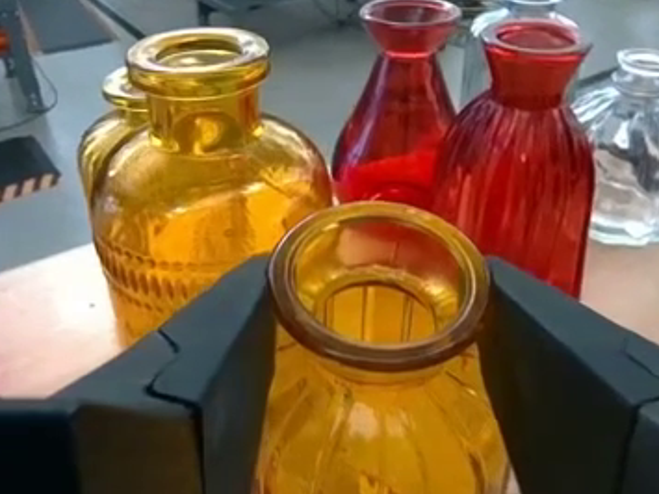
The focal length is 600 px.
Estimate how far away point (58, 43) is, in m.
3.69
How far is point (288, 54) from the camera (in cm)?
357.6
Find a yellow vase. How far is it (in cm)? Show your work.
Position in the image: (205, 194)
Edges: (89, 215), (281, 120)
Apparent size = sqrt((281 - 89)^2 + (215 - 120)^2) = 214 px
Real size ≈ 5.8 cm
Distance = focal length * real size / apparent size = 600 * 5.8 / 214 = 16.3 cm
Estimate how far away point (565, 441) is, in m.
0.07
